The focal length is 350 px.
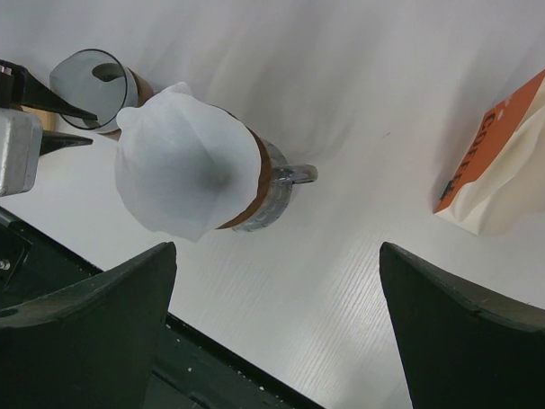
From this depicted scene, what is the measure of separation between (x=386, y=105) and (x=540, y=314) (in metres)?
0.358

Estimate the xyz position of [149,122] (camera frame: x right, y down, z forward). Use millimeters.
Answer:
(-90, -60, 261)

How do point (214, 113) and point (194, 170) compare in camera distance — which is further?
point (194, 170)

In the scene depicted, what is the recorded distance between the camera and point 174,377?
42.9 centimetres

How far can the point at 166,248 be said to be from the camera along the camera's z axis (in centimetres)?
14.0

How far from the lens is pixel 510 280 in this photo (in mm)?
378

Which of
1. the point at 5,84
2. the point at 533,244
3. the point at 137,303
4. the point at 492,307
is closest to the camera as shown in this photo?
the point at 492,307

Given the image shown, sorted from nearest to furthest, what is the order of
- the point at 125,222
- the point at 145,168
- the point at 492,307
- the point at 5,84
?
the point at 492,307 → the point at 5,84 → the point at 145,168 → the point at 125,222

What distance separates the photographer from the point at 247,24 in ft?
1.387

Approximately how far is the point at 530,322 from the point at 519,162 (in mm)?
293

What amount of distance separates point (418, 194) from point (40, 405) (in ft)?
1.278

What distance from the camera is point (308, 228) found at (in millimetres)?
410

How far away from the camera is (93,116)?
31.6 cm

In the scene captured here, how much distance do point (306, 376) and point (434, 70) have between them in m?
0.382

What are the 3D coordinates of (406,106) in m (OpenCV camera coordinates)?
(0.152, -0.111, 0.395)

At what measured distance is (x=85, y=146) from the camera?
1.481 feet

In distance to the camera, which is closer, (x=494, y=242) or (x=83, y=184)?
(x=494, y=242)

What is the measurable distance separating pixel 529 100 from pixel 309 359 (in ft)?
1.109

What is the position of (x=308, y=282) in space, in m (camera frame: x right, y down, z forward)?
(0.042, 0.092, 0.410)

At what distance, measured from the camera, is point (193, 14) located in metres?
0.432

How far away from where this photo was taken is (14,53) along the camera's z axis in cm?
46.6

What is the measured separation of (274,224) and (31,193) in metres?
0.323

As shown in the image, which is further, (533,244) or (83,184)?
(83,184)
